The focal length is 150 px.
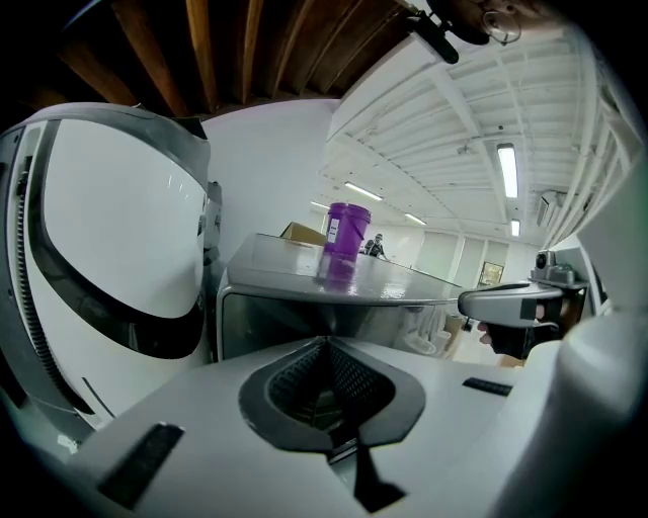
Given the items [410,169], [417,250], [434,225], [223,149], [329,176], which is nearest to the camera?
[223,149]

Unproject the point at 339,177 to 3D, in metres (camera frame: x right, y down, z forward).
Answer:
(0.434, -2.259, 3.911)

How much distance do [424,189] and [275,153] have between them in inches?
137.08

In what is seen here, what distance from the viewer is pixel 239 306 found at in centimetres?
8.3

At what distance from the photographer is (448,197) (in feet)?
9.942

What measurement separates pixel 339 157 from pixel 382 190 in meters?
1.747

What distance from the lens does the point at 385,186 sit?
3654 millimetres

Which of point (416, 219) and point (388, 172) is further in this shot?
point (416, 219)

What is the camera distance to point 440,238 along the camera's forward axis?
5.014 m

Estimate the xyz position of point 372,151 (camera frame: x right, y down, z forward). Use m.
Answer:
(0.877, -1.973, 2.379)

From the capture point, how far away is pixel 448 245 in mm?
4776

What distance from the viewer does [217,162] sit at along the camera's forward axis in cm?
104.6

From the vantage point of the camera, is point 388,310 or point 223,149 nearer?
point 388,310

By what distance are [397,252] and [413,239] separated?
90.0 cm

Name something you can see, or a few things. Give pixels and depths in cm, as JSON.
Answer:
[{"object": "purple bucket", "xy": [347, 230], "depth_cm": 53.0}]

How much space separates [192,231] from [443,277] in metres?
6.548

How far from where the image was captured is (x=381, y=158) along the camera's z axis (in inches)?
97.91

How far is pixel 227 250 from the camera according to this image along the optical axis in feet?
4.385
